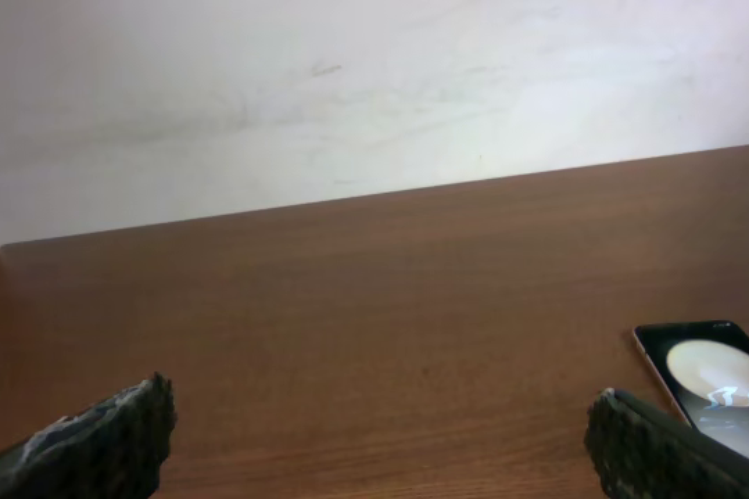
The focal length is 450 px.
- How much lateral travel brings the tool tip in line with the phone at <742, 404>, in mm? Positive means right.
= +213
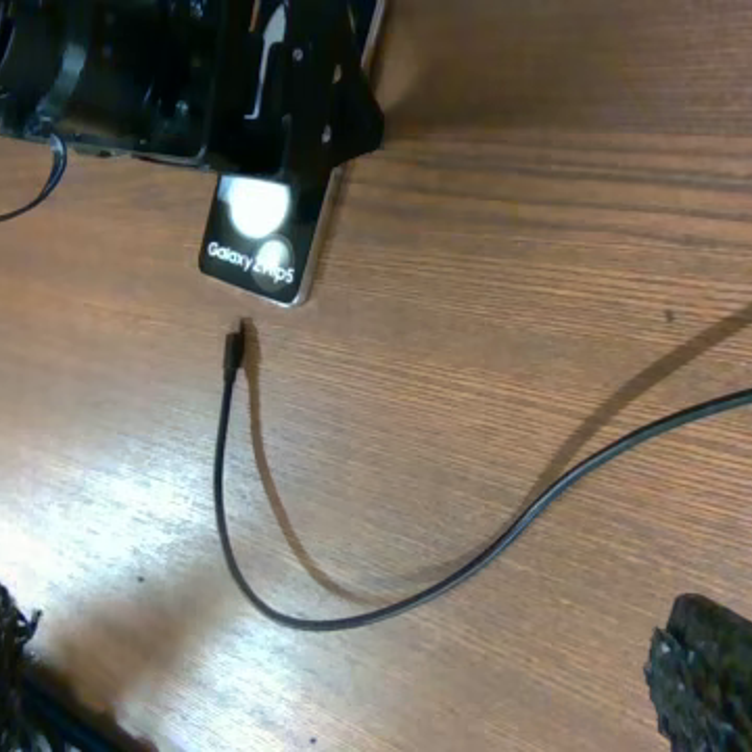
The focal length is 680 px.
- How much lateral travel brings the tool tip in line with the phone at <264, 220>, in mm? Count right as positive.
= -41
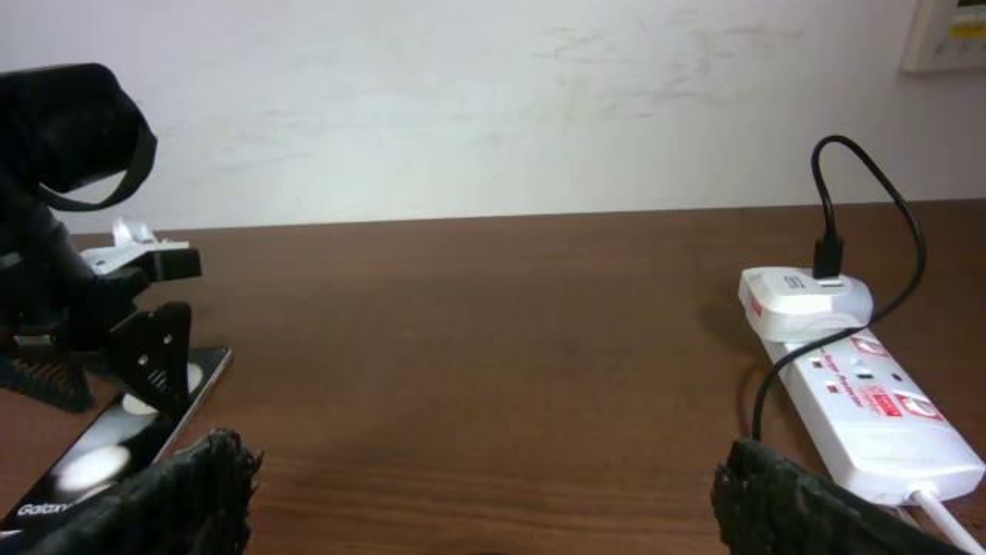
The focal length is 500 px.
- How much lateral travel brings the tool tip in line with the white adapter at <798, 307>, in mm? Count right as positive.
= +197
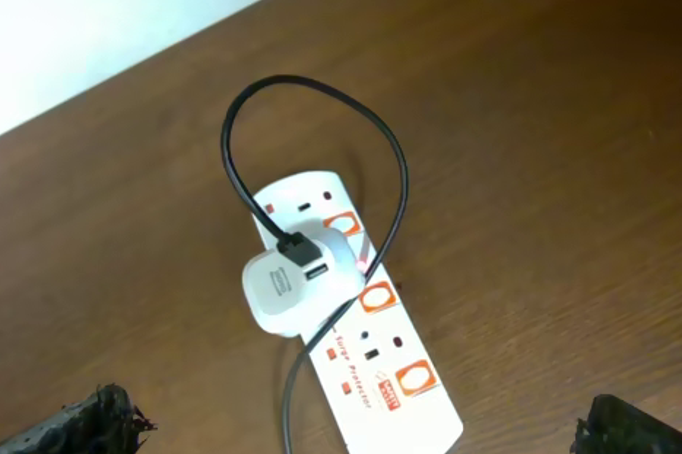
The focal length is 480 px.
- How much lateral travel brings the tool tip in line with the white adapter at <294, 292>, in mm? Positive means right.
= -40
